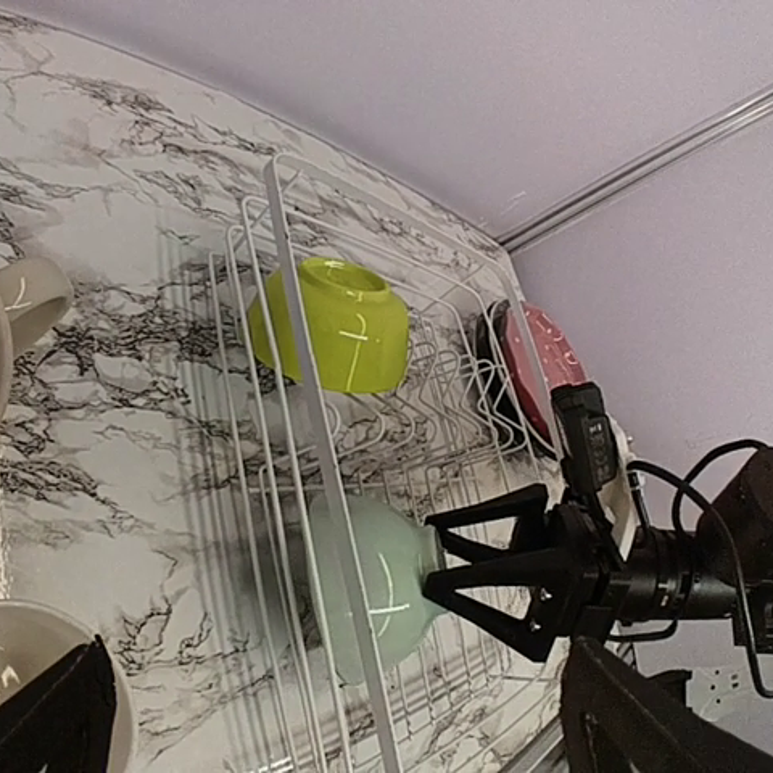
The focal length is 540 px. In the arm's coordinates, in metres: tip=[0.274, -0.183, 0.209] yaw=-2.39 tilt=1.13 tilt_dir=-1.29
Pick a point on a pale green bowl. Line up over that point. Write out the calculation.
Pale green bowl: pixel (358, 321)
Where the gripper would land: (49, 654)
Gap right in the image ≈ 0.113 m
Gap up in the image ≈ 0.193 m
Image right, in the arm's axes = (cos(yaw), sin(yaw)) = (cos(-2.39), sin(-2.39)) = (-0.731, -0.683)
Image up, in the arm's axes = (-sin(yaw), cos(yaw)) = (0.683, -0.731)
Move = gap right × image right + gap up × image up = 0.113 × (-0.731, -0.683) + 0.193 × (0.683, -0.731) = (0.049, -0.218) m
Goal = tip + move = (0.274, -0.183) + (0.049, -0.218) = (0.323, -0.401) m
Length of the move = √(0.049² + (-0.218)²) = 0.223 m
Lined up before the move (within 0.02 m)? 0.223 ≥ 0.02, so no
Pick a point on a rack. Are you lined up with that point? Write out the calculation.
Rack: pixel (429, 446)
Where the gripper would land: (49, 654)
Gap right in the image ≈ 0.320 m
Gap up in the image ≈ 0.209 m
Image right, in the arm's axes = (cos(yaw), sin(yaw)) = (cos(-2.39), sin(-2.39)) = (-0.731, -0.683)
Image up, in the arm's axes = (-sin(yaw), cos(yaw)) = (0.683, -0.731)
Move = gap right × image right + gap up × image up = 0.320 × (-0.731, -0.683) + 0.209 × (0.683, -0.731) = (-0.091, -0.371) m
Goal = tip + move = (0.274, -0.183) + (-0.091, -0.371) = (0.183, -0.554) m
Length of the move = √((-0.091)² + (-0.371)²) = 0.382 m
Lined up (within 0.02 m)? 0.382 ≥ 0.02, so no
